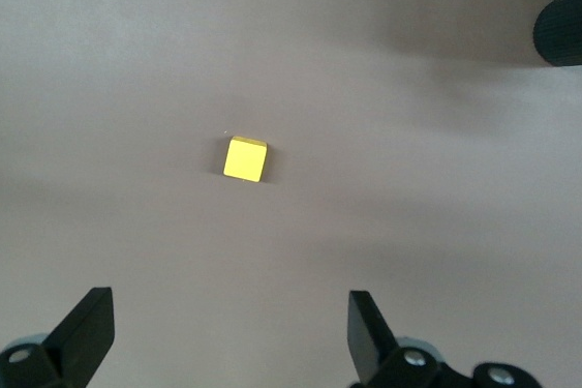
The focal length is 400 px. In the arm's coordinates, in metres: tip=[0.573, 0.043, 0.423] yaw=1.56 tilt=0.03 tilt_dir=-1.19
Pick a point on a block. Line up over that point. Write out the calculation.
Block: pixel (245, 160)
Spot straight below the gripper: (257, 163)
Error right in the picture ≈ -0.016 m
Error up in the picture ≈ 0.005 m
Picture right, in the arm's axes = (cos(yaw), sin(yaw)) = (cos(1.56), sin(1.56)) = (0.011, 1.000)
Picture up, in the arm's axes = (-sin(yaw), cos(yaw)) = (-1.000, 0.011)
Move = error right · picture right + error up · picture up = -0.016 · (0.011, 1.000) + 0.005 · (-1.000, 0.011) = (-0.005, -0.016) m
New position = tip + move = (0.573, 0.043) + (-0.005, -0.016) = (0.568, 0.027) m
Distance to move = √((-0.005)² + (-0.016)²) = 0.017 m
Lined up already (within 0.02 m)? 0.017 < 0.02, so yes
